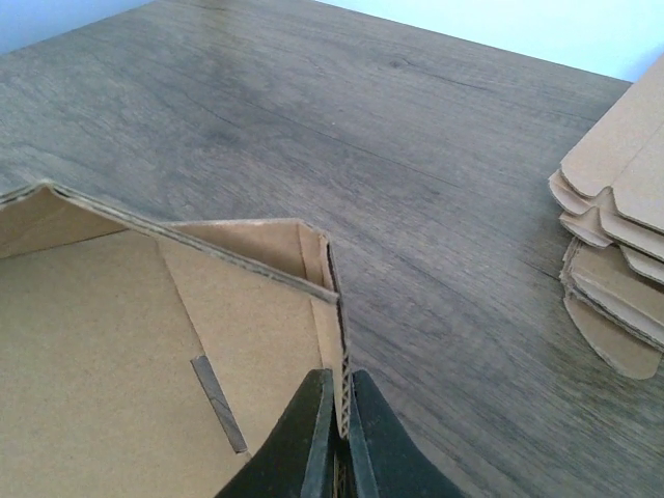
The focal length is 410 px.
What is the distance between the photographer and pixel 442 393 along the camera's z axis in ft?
0.614

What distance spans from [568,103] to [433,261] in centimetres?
22.2

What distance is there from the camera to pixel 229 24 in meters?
0.491

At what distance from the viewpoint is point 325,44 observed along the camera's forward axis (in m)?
0.442

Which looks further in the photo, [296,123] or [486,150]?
[296,123]

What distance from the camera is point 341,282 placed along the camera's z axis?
231mm

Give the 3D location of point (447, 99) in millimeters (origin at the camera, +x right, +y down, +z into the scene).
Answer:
(104, -133, 356)

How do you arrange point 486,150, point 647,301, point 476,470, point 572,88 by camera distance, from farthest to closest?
point 572,88
point 486,150
point 647,301
point 476,470

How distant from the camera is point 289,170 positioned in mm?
299

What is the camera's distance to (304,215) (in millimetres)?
267

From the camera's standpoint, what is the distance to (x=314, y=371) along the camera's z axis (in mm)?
91

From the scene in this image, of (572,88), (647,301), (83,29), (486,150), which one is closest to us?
(647,301)

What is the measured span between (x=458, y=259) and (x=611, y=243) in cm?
8.3

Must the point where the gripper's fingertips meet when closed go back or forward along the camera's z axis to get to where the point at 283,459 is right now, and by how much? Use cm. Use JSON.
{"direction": "back", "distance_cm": 3.7}

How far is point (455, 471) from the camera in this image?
0.166 metres

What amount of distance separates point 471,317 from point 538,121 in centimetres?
20.5

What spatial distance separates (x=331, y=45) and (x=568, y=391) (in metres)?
0.399

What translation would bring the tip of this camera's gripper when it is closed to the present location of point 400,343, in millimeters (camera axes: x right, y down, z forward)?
(34, 14, 109)

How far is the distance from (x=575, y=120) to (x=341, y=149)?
193 millimetres

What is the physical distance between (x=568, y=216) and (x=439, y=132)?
0.438 feet

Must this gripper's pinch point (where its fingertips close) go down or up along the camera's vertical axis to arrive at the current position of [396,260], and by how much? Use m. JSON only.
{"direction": "up", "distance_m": 0.027}

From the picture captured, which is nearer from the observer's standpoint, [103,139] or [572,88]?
[103,139]

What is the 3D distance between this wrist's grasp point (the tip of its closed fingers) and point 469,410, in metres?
0.113

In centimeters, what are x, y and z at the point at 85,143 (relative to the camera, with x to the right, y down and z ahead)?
(-20.4, -8.8, 33.5)

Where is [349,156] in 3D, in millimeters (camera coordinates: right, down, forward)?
(14, -70, 307)

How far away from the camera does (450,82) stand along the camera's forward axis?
375 millimetres

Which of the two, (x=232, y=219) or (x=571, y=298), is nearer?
(x=571, y=298)
